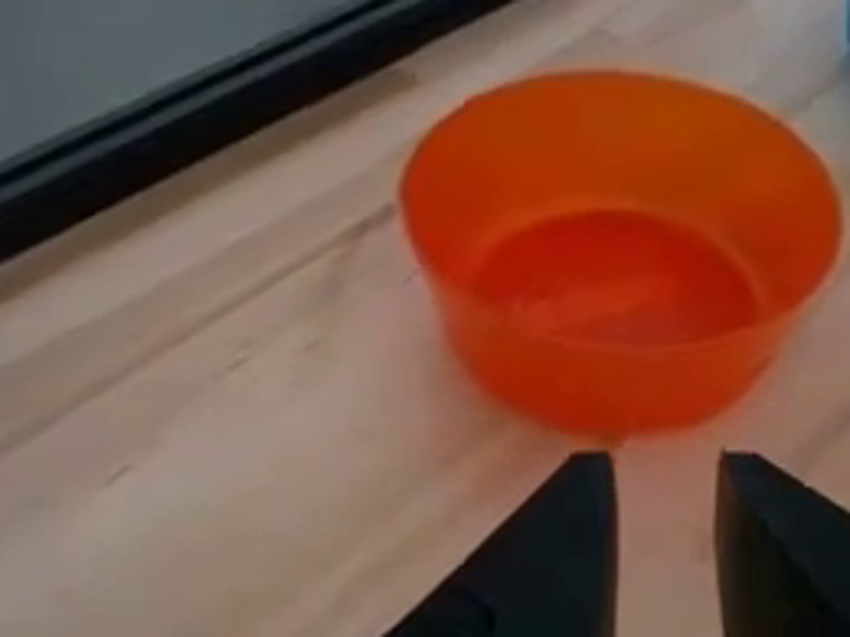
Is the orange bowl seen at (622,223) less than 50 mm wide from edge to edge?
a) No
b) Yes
a) No

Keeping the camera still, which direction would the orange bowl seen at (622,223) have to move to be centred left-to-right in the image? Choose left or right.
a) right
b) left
b) left

